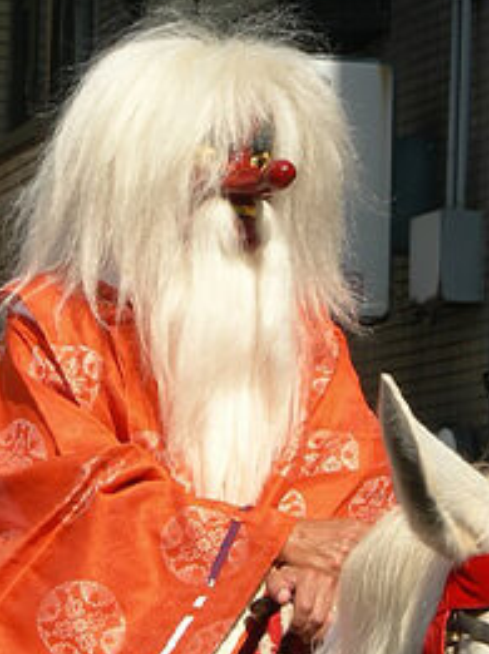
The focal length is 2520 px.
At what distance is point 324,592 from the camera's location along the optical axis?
12.8 feet

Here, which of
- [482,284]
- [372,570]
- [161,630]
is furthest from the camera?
[482,284]

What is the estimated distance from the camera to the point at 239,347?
14.2 feet

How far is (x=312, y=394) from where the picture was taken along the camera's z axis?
14.6 ft

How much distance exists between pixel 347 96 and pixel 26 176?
534 cm

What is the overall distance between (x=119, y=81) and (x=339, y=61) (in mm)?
7265

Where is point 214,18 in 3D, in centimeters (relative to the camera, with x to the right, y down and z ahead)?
(-6, -62, 508)

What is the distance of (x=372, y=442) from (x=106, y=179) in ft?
2.14

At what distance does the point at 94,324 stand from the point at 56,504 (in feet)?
1.43

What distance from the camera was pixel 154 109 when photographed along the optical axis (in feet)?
14.3

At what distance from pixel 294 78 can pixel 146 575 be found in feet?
3.33

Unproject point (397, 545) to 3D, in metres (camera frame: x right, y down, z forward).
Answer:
(0.20, 0.28, 3.25)

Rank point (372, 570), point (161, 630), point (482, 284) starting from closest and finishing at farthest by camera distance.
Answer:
point (372, 570) < point (161, 630) < point (482, 284)

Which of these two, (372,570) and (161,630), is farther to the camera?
(161,630)

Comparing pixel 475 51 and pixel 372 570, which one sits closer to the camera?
pixel 372 570

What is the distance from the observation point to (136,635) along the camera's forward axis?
3.98m

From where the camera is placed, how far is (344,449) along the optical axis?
4.39m

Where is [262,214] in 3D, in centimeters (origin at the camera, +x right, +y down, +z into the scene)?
(3, -20, 442)

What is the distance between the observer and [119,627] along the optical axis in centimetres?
399

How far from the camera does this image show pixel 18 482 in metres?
4.08

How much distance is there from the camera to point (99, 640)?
3.99 metres

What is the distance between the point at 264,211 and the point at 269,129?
0.47ft

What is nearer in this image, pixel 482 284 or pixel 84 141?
pixel 84 141
